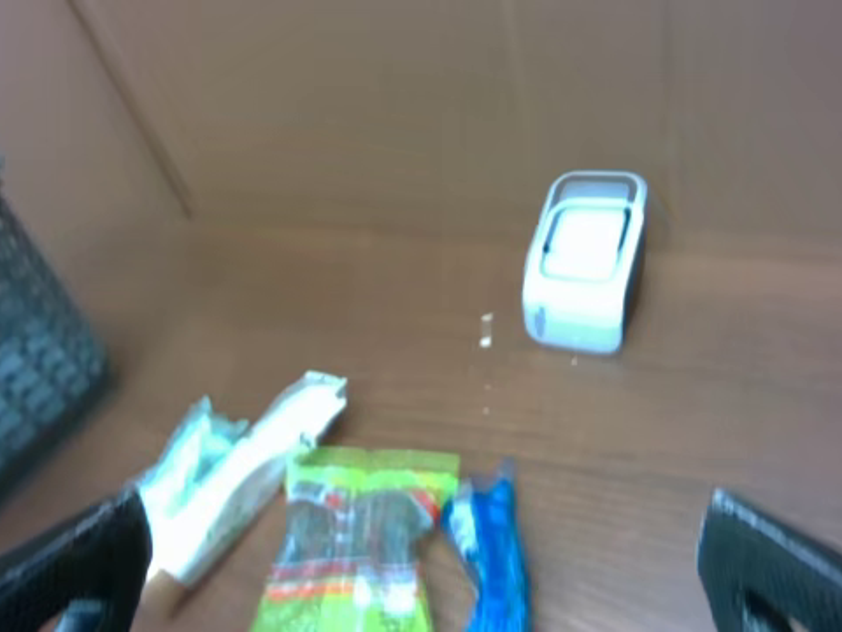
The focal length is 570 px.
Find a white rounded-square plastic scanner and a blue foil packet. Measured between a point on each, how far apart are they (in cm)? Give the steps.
White rounded-square plastic scanner: pixel (588, 243), depth: about 50.8 cm
Blue foil packet: pixel (479, 515), depth: about 37.7 cm
Offset in the image plane: about 22.5 cm
Depth offset = 50.8 - 37.7 = 13.1 cm
Total distance = sqrt(offset in the image plane^2 + depth offset^2) = sqrt(22.5^2 + 13.1^2) = 26.0 cm
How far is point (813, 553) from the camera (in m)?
0.070
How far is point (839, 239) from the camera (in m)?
0.502
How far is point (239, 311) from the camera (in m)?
0.737
